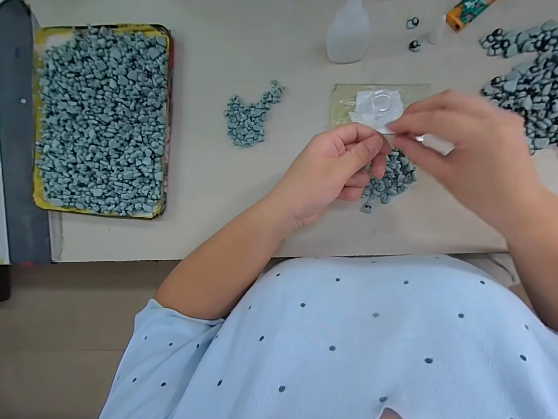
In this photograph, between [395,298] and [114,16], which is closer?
[395,298]

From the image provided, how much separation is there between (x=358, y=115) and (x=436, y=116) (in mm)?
120

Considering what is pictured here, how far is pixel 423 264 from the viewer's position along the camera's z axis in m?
0.269

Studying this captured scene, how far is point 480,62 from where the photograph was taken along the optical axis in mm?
303

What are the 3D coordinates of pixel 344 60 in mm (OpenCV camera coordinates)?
(76, -174, 322)

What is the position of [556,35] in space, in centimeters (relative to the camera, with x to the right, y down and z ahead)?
(28.8, -18.1, 28.6)

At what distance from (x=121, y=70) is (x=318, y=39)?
25.0 centimetres

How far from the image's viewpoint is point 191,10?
0.354 m

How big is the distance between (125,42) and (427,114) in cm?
37.4

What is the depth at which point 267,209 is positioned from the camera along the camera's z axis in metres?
0.264

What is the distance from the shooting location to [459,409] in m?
0.169

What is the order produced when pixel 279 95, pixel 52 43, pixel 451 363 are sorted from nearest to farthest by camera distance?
1. pixel 451 363
2. pixel 279 95
3. pixel 52 43

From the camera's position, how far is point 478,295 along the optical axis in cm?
22.8

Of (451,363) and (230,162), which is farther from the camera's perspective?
(230,162)

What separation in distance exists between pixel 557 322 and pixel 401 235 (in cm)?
15.5

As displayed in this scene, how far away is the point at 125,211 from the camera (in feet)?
1.204

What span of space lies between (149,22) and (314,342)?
418 mm

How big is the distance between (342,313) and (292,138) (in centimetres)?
20.8

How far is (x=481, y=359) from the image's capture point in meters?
0.188

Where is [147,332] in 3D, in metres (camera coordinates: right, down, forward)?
(-0.140, 0.131, 0.295)

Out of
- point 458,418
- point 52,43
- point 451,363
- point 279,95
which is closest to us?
point 458,418

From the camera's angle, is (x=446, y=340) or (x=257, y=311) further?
(x=257, y=311)

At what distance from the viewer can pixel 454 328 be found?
209 mm
